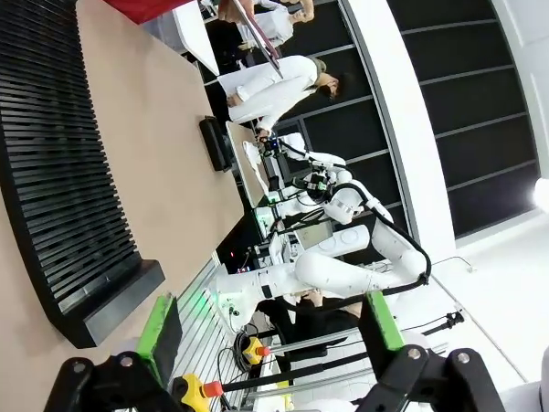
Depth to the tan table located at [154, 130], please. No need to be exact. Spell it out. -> Six hundred thirty-four millimetres
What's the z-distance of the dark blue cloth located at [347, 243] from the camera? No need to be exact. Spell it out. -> Not in this picture
